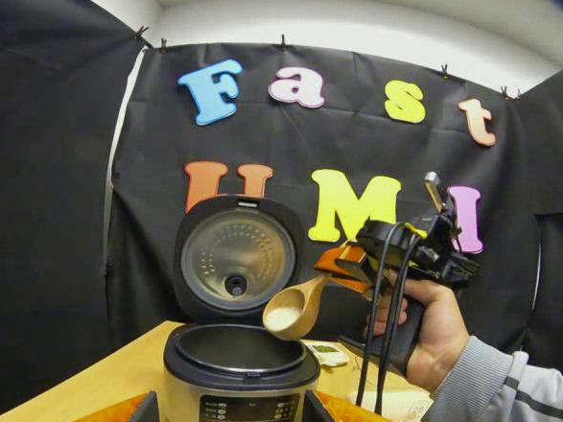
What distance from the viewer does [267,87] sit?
3.988 ft

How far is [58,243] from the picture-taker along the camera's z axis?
82.2 centimetres

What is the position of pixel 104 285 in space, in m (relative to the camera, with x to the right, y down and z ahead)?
(-0.668, 0.298, 0.984)

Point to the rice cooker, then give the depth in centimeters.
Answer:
[239, 381], 30.2 centimeters

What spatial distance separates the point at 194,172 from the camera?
1124 mm

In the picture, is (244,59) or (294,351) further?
(244,59)

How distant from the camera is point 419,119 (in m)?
1.224

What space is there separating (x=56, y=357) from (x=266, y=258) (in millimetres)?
893

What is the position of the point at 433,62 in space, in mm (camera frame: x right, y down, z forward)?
(824, -942, 1317)

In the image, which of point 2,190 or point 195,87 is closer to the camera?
point 2,190

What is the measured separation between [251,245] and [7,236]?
0.775m

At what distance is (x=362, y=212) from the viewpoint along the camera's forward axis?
1.138 meters

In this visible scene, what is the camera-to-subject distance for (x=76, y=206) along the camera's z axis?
2.963 feet

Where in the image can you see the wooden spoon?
(294, 308)

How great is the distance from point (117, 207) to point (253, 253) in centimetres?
78.7

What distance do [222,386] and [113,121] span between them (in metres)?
1.185

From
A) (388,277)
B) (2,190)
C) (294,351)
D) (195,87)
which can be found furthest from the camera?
(195,87)

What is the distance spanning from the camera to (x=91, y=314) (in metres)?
0.907

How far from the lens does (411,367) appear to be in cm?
22.8
